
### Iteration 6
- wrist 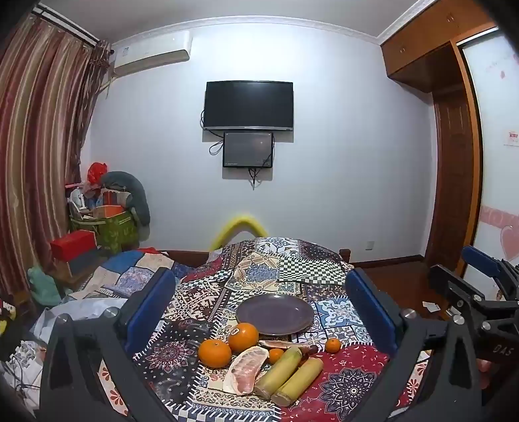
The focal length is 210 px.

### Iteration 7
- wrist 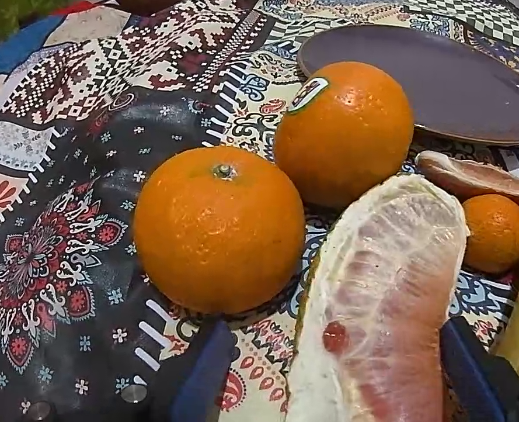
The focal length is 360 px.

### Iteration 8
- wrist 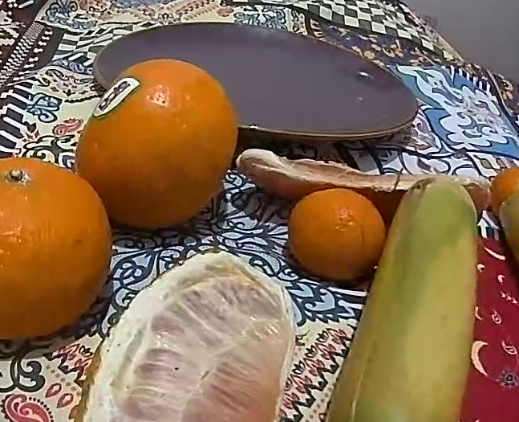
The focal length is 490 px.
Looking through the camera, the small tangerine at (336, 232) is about 0.17 m away.
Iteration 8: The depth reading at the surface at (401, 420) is 0.10 m.
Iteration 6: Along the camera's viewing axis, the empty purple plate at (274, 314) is 0.48 m out.
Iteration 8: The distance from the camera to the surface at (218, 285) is 0.14 m.
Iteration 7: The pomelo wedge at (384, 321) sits 0.10 m from the camera.
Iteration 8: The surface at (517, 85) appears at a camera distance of 0.45 m.
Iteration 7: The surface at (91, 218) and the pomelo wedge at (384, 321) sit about 0.13 m from each other.
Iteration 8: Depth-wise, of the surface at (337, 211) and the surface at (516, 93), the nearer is the surface at (337, 211).
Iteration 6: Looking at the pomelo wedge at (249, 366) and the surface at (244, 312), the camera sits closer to the pomelo wedge at (249, 366).
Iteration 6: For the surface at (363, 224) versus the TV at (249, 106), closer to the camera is the TV at (249, 106).
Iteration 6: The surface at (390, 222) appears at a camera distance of 1.81 m.
